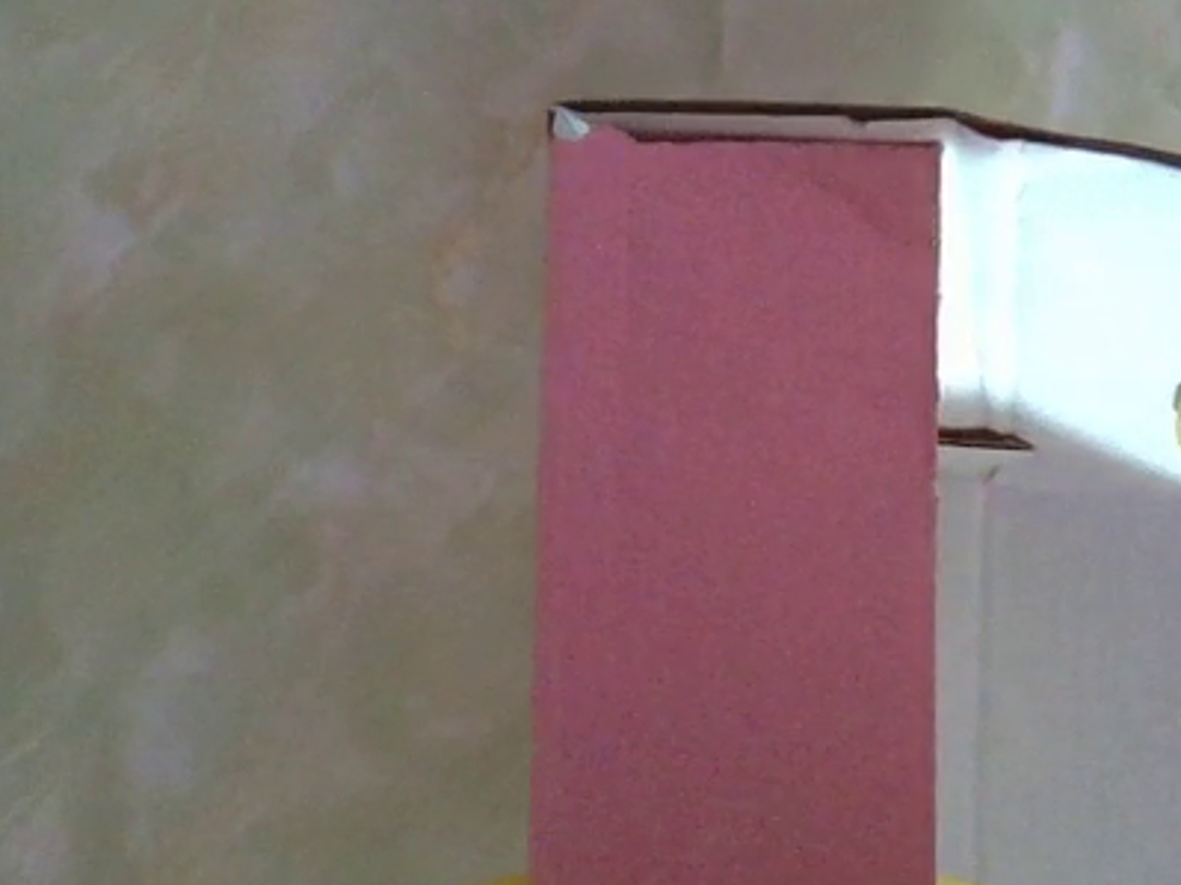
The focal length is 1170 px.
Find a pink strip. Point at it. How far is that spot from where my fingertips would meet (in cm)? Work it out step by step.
Where the fingertips would meet: at (732, 860), depth: about 9.5 cm
Pink strip: at (735, 705), depth: about 7.4 cm
Forward = object depth - fingertip depth = 7.4 - 9.5 = -2.1 cm
Right of the fingertips: about 0.0 cm
Down from the fingertips: about -1.6 cm
Straight-line distance = sqrt(forward^2 + right^2 + down^2) = sqrt((-2.1)^2 + 0.0^2 + (-1.6)^2) = 2.6 cm
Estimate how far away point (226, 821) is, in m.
0.154
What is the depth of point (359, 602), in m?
0.160
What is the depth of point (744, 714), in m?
0.074
